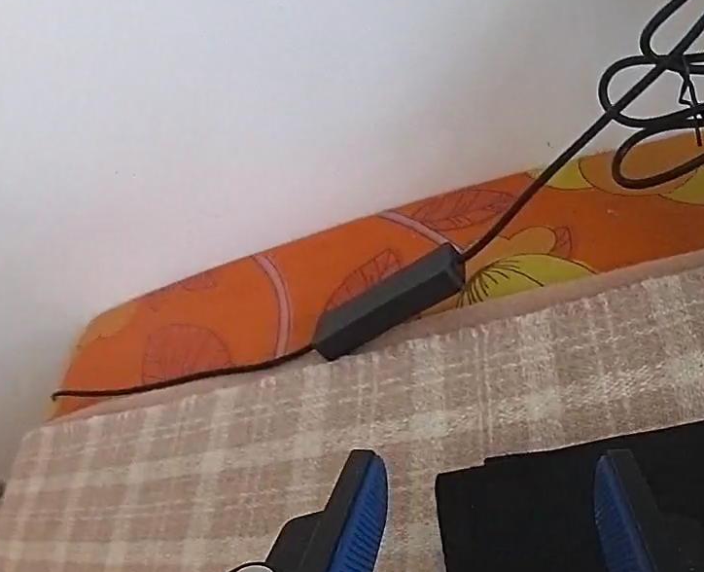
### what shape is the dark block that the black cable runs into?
it's a long, narrow rectangular block.

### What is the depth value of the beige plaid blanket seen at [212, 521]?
~215 mm

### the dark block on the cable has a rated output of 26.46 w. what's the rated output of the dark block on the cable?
26.46 w

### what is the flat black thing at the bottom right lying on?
the beige plaid blanket

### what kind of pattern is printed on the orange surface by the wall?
leaves and flowers

